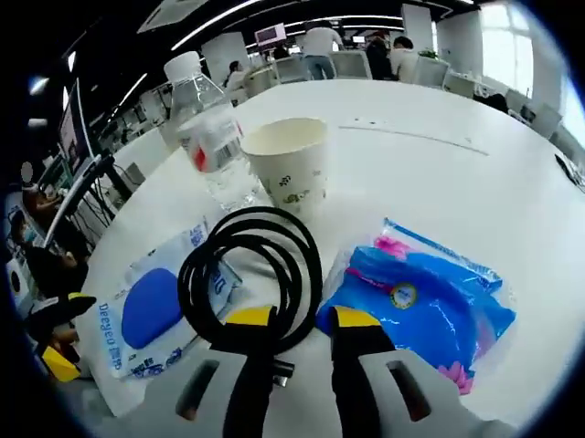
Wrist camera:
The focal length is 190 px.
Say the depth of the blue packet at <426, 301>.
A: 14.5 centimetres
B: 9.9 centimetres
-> B
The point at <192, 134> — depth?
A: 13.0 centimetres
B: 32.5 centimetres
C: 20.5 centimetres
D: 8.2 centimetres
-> A
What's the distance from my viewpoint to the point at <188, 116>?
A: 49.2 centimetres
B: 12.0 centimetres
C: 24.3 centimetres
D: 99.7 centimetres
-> B
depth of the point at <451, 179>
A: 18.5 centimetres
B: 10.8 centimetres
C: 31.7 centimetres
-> A
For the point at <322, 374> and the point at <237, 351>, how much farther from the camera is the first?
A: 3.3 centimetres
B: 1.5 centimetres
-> A
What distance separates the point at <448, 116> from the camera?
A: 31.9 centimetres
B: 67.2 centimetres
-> A
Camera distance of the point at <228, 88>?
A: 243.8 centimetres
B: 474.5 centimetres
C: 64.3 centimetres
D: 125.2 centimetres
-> A
